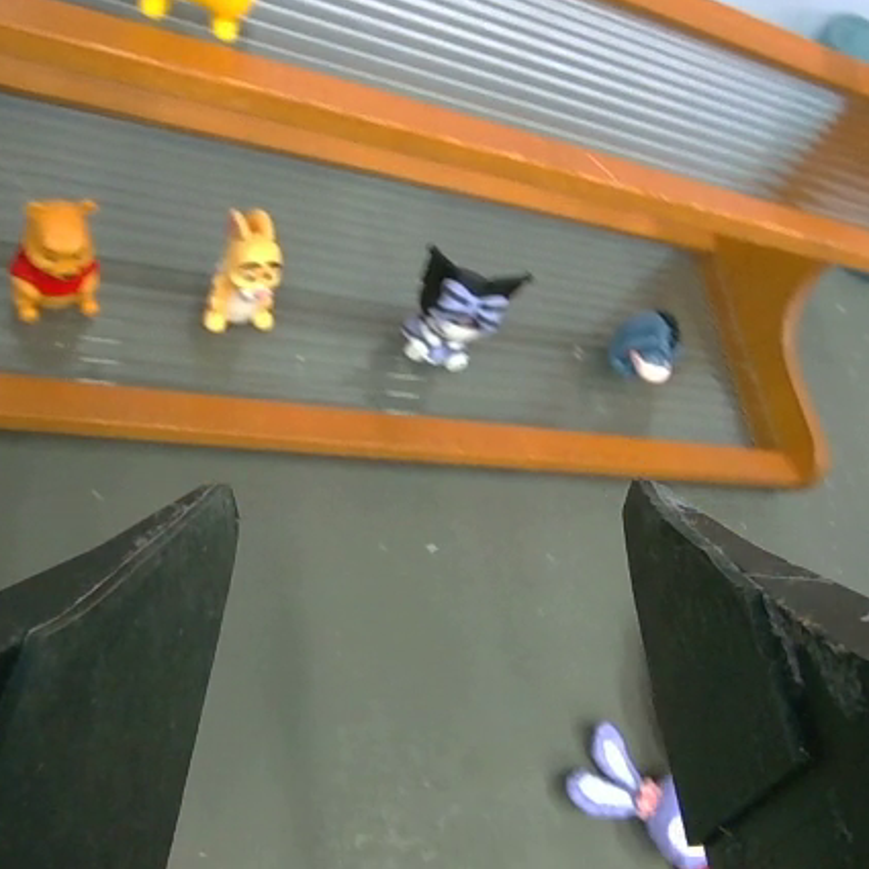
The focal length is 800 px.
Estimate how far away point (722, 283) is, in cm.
52.6
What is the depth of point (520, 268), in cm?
46.6
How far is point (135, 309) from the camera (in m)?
0.345
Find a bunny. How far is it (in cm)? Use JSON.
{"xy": [618, 796], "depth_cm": 33.2}
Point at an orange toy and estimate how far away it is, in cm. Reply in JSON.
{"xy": [54, 266], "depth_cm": 29.1}
